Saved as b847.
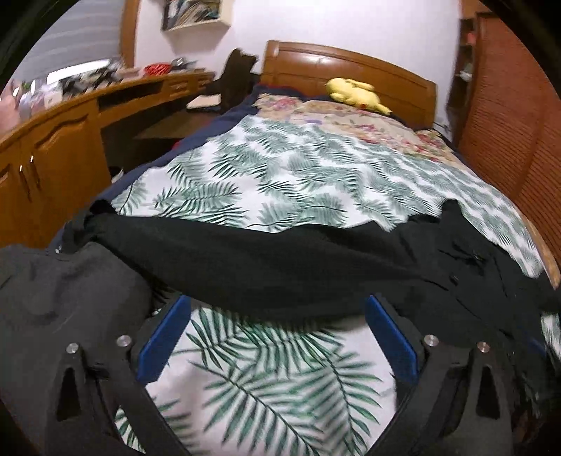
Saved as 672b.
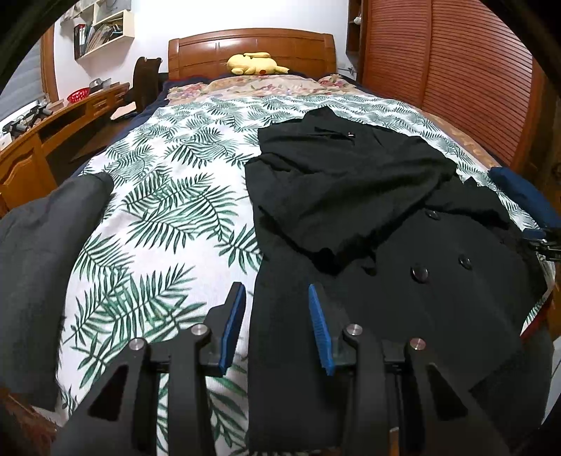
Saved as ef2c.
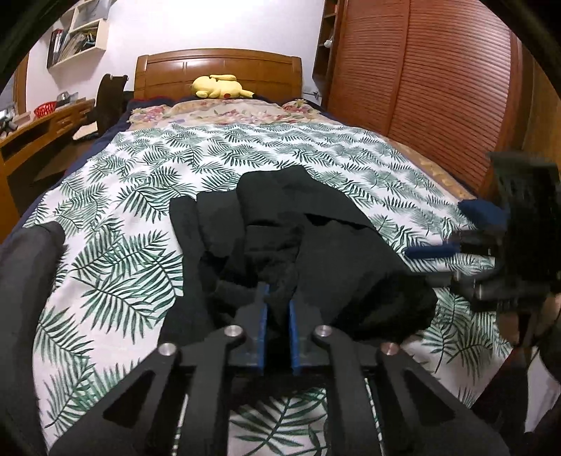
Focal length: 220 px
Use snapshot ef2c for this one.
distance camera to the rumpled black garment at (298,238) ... 18 centimetres
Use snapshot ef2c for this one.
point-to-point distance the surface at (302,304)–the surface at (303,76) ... 224 centimetres
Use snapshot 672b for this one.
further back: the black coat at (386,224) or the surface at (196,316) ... the black coat at (386,224)
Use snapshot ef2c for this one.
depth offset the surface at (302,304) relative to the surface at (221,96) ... -121 centimetres
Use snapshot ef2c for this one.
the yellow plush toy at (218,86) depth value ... 127 centimetres
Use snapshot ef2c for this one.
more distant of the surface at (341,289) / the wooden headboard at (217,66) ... the wooden headboard at (217,66)
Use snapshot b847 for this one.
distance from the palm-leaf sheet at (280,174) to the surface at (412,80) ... 173 centimetres
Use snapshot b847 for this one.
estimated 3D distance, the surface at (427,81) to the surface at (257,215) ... 198 centimetres
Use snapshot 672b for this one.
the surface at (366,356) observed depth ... 6 centimetres
